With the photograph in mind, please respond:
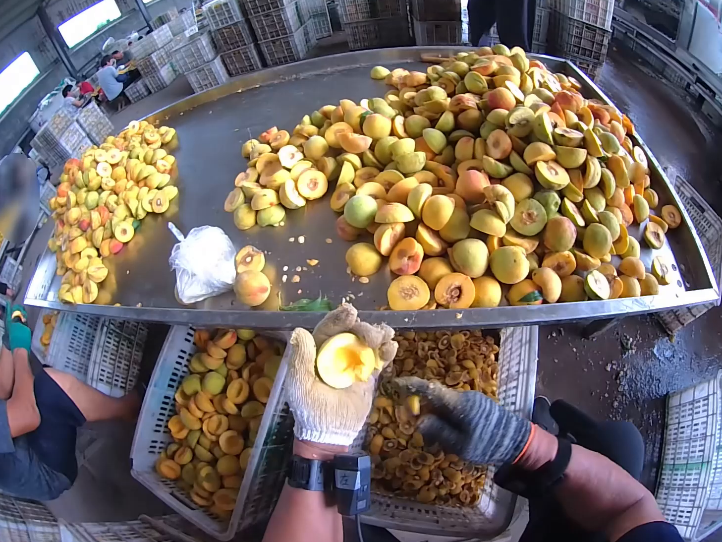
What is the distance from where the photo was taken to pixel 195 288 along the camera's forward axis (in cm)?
50.8

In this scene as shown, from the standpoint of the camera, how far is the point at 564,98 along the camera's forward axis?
1.520 ft

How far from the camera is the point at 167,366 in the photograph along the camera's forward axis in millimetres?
653

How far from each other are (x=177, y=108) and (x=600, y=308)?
1688mm

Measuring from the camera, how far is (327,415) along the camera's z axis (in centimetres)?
27.2

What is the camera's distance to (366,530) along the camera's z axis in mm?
419

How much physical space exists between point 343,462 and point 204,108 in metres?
1.402

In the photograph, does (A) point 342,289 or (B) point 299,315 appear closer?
(B) point 299,315

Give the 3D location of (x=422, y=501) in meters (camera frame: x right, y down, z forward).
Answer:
(0.144, 0.535, 0.553)

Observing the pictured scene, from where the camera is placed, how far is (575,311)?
37.6 cm

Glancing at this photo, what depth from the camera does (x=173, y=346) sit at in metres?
0.673

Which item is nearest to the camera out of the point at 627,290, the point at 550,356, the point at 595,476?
the point at 595,476

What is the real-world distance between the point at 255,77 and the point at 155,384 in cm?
120.1

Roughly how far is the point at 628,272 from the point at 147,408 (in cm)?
111.5

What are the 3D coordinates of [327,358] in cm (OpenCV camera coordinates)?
(-3.3, 8.5, 28.8)

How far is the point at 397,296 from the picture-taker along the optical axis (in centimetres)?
46.3

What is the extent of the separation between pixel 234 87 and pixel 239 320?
1.142 m

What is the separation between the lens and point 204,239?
530 mm

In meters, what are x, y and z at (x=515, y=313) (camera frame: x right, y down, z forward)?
(0.220, 0.059, 0.392)

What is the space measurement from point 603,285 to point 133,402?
141.0 cm

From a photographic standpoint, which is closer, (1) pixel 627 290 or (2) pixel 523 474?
(2) pixel 523 474

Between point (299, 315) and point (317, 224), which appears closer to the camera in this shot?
point (299, 315)

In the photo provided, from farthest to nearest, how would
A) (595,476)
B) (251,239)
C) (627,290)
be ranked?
(251,239)
(627,290)
(595,476)
